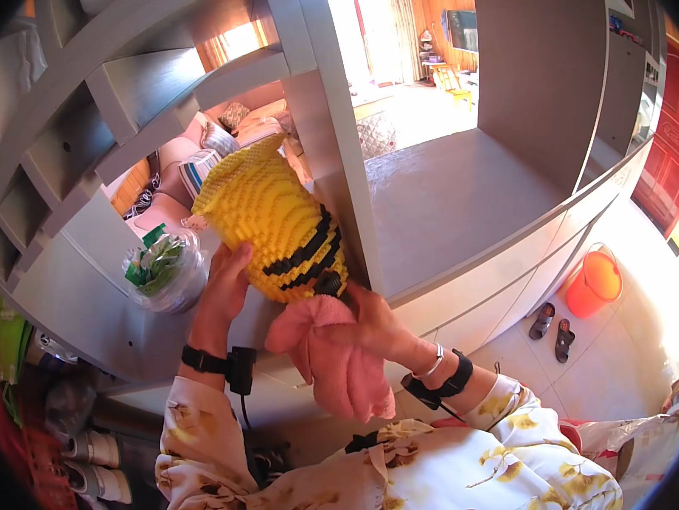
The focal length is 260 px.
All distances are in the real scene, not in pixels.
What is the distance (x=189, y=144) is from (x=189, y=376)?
2055 mm

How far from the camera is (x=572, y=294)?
1.08 metres

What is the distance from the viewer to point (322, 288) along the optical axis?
308mm

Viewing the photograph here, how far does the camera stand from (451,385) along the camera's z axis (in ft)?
0.90

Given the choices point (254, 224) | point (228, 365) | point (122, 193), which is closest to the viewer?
point (254, 224)

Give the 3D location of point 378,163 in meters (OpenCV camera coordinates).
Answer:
(0.090, -0.213, 0.578)

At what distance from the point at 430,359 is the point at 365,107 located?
199.5 cm

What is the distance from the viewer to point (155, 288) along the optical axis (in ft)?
1.16

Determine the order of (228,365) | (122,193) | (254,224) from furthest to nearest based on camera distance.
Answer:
(122,193)
(228,365)
(254,224)

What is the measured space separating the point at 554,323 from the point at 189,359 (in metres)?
1.73

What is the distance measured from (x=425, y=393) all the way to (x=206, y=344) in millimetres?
297

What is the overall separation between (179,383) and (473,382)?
36.7cm

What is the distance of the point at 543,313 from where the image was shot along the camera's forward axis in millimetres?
1174

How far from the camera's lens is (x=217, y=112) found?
290.8 cm

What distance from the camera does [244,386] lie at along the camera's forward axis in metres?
0.31

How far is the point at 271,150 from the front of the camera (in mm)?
291

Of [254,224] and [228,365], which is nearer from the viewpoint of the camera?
[254,224]

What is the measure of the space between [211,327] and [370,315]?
0.20 meters

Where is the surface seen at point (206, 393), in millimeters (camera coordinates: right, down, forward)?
(-164, 173, 259)

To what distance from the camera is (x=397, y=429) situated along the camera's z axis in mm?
415

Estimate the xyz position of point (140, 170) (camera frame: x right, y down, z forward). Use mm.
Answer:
(-1337, -548, 1304)

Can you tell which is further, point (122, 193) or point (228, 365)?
point (122, 193)
